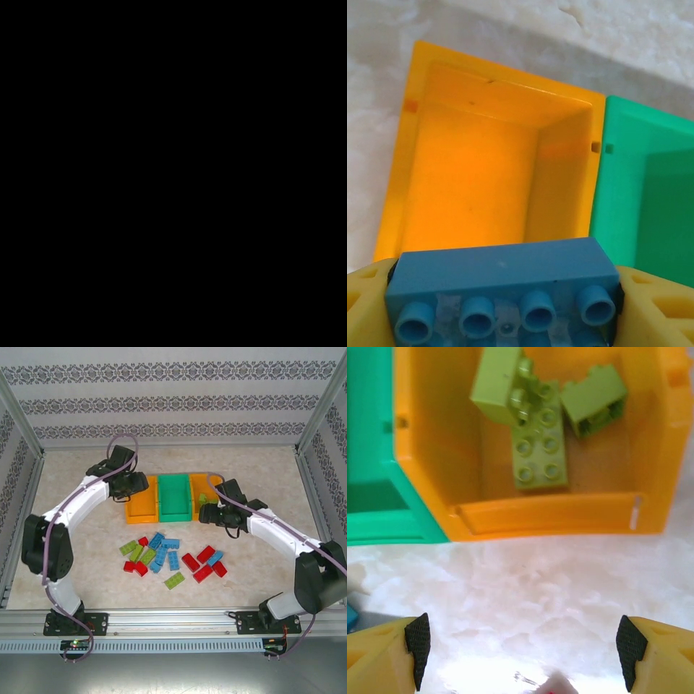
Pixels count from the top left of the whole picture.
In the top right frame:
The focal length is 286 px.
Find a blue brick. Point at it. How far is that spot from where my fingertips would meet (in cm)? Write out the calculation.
Where the fingertips would meet: at (506, 279), depth ≈ 9.4 cm
Blue brick: at (501, 271), depth ≈ 7.8 cm
Forward = object depth - fingertip depth = 7.8 - 9.4 = -1.6 cm
Right of the fingertips ≈ -0.1 cm
Down from the fingertips ≈ -0.8 cm
Straight-line distance = sqrt(forward^2 + right^2 + down^2) = sqrt((-1.6)^2 + (-0.1)^2 + (-0.8)^2) = 1.8 cm
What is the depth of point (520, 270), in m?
0.08
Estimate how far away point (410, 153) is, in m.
0.14
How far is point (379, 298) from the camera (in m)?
0.07
